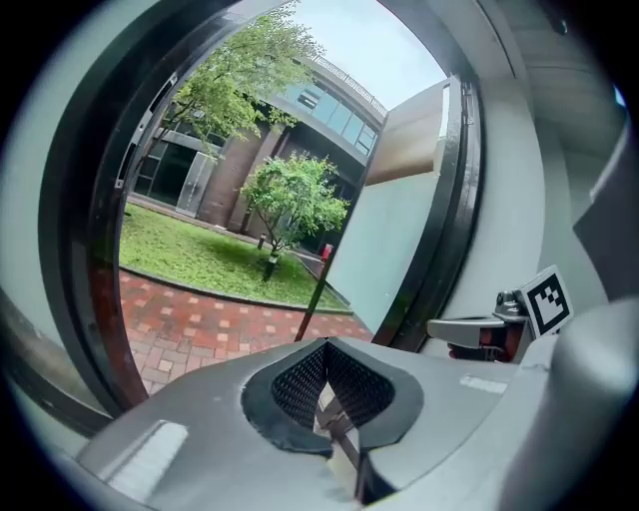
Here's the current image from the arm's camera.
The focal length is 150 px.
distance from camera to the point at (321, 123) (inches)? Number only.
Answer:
209
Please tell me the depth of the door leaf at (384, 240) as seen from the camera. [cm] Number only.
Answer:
72
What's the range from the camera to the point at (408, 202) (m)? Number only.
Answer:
0.63
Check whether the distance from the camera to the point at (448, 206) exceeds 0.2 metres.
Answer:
Yes
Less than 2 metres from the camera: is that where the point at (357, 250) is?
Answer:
Yes
